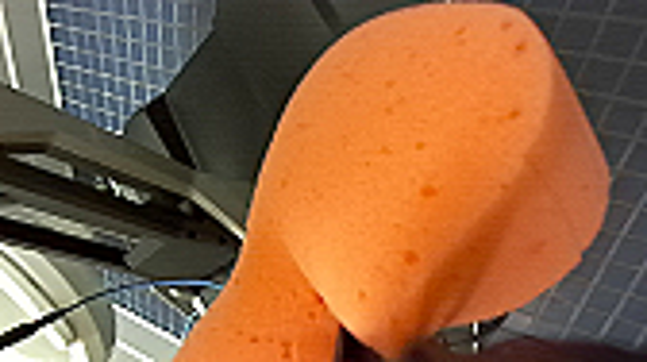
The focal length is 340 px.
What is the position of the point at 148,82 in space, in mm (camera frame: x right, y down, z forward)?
(-438, -267, 884)

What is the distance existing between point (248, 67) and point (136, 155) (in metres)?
0.180

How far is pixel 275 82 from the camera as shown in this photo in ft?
1.321

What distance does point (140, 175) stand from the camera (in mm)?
318

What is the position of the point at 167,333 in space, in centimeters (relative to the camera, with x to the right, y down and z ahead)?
(-51.6, 52.5, 117.7)

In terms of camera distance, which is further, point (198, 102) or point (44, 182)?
point (198, 102)

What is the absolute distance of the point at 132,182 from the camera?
323 millimetres

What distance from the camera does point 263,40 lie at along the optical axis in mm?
394

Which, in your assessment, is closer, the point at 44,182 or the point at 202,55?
the point at 44,182

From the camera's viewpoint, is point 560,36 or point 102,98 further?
point 102,98

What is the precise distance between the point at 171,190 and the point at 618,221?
26.18 inches

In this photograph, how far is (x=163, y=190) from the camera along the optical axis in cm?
34.0

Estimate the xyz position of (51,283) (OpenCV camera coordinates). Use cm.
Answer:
(-46.4, 17.5, 59.0)

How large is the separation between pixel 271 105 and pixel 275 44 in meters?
0.071

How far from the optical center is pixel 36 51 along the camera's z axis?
968mm

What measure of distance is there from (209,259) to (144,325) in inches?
41.88

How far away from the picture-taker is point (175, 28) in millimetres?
794

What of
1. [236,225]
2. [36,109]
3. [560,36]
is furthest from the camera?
[560,36]

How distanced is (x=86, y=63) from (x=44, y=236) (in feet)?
2.785

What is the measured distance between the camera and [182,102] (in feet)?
1.804

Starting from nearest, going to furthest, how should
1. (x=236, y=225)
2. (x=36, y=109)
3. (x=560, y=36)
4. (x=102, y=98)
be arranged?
(x=36, y=109), (x=236, y=225), (x=560, y=36), (x=102, y=98)

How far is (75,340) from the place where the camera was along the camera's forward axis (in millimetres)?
584

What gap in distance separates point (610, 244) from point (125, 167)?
2.350 feet
